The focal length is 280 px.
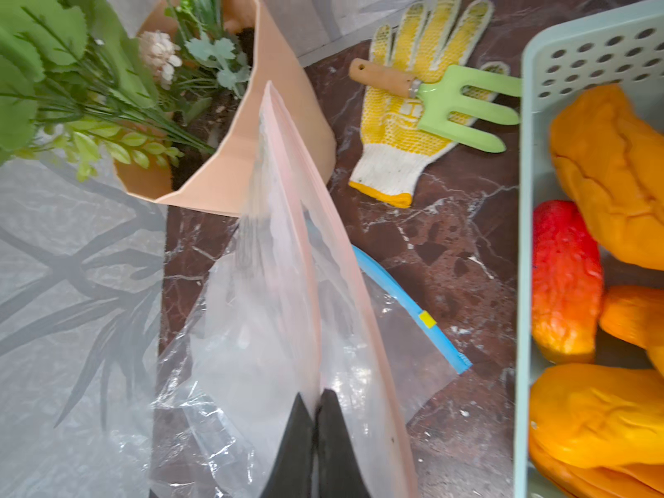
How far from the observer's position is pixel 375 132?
1.109 ft

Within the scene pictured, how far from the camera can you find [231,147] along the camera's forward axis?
20.1cm

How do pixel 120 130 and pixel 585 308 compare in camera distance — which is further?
pixel 120 130

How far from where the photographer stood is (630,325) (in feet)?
0.656

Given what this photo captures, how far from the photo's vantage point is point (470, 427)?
27.0 centimetres

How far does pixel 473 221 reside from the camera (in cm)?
29.0

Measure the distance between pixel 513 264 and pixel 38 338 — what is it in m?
0.623

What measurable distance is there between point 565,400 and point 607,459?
0.113 feet

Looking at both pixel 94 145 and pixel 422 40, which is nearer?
pixel 94 145

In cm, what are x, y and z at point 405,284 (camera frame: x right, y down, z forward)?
(7.9, 3.7, 31.1)

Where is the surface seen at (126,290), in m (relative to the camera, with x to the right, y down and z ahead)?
(-0.381, 0.072, 0.496)

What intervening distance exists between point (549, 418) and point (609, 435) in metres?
0.028

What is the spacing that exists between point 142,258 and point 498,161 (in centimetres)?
59.4

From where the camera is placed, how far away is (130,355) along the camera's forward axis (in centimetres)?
49.5

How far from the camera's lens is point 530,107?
20.9 centimetres

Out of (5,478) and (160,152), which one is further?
(5,478)

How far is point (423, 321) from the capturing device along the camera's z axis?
0.274 meters
